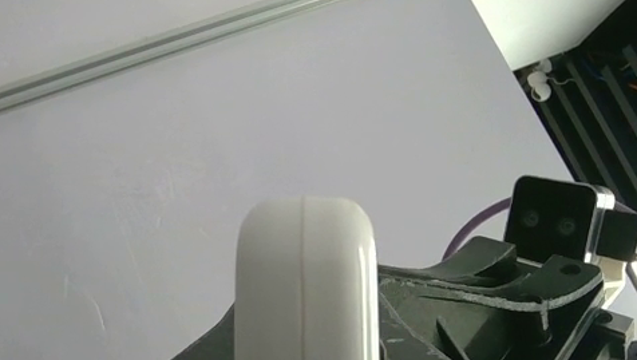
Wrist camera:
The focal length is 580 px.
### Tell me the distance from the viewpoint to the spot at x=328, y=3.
Around 1.007m.

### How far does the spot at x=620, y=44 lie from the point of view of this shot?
Around 2.247m.

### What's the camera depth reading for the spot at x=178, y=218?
Around 0.862m.

